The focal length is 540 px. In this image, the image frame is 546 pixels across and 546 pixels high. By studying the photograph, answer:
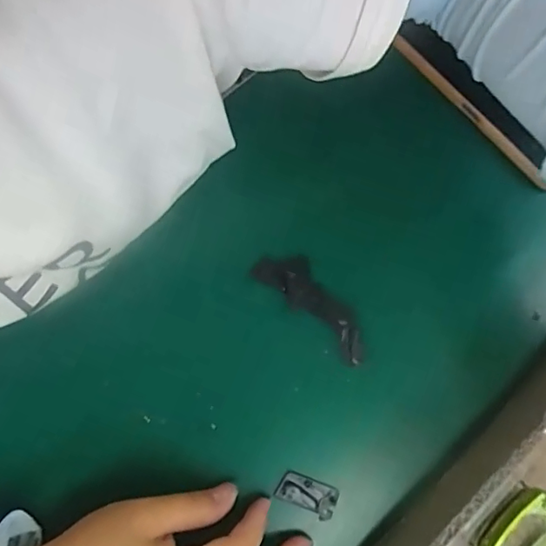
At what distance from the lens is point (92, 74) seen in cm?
20.6

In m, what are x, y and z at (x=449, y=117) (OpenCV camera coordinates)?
(0.118, -0.104, 0.364)

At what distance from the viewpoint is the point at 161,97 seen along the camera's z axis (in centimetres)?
22.9

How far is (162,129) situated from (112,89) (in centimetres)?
3.4

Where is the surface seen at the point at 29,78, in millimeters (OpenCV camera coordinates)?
(-90, -72, 199)

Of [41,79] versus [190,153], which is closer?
[41,79]

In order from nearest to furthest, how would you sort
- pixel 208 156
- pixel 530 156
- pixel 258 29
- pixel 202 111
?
pixel 258 29, pixel 202 111, pixel 208 156, pixel 530 156

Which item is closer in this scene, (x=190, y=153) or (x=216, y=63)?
(x=216, y=63)

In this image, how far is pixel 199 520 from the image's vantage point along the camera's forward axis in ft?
0.933

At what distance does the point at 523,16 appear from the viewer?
0.846 ft

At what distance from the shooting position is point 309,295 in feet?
1.104

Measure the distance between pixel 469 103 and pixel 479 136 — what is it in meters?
0.024

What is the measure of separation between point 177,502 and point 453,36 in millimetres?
297

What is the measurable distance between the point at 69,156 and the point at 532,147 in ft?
0.888

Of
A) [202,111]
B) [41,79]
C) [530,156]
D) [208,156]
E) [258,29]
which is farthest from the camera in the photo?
[530,156]

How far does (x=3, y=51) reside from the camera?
0.618 feet

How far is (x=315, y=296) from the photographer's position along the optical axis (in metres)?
0.336

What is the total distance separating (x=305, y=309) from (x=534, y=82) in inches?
6.80

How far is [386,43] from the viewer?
26.7 centimetres

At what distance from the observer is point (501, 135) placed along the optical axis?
0.349m

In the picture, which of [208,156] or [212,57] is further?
[208,156]

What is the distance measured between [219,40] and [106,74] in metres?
0.049

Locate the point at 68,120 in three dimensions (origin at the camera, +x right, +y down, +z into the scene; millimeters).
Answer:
(-83, -62, 218)
